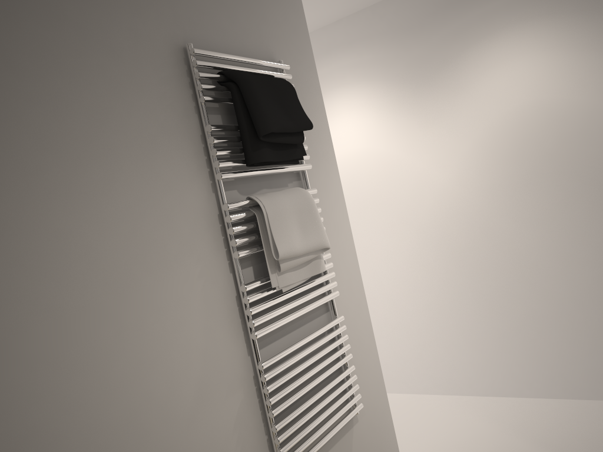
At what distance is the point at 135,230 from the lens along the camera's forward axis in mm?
1255

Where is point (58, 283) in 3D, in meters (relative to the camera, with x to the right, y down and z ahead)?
(-0.50, 0.16, 1.08)

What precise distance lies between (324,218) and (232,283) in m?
0.56

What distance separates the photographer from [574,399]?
9.60 feet

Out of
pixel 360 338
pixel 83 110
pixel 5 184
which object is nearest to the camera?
pixel 5 184

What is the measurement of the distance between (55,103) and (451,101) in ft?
8.06

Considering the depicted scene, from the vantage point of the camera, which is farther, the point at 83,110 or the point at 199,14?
the point at 199,14

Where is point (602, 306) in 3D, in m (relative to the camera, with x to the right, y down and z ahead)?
(1.61, 0.52, 2.79)

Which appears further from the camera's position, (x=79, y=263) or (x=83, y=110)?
(x=83, y=110)

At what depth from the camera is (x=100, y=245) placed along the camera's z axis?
1.17 m

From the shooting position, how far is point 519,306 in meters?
3.03

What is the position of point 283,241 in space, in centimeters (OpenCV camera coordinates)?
(-5, 10, 155)

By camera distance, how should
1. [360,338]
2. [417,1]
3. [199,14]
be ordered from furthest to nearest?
[417,1] > [360,338] > [199,14]

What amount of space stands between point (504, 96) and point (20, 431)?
277 centimetres

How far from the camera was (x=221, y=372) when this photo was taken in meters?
1.40

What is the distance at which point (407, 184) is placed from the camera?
3320 mm

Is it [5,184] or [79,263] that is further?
[79,263]

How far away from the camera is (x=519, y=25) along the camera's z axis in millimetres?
2844

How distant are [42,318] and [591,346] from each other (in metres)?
2.82

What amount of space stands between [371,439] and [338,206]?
884 mm

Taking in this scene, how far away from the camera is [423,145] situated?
3230 millimetres

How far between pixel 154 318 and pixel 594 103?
8.17 feet

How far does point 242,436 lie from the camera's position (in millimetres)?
1423
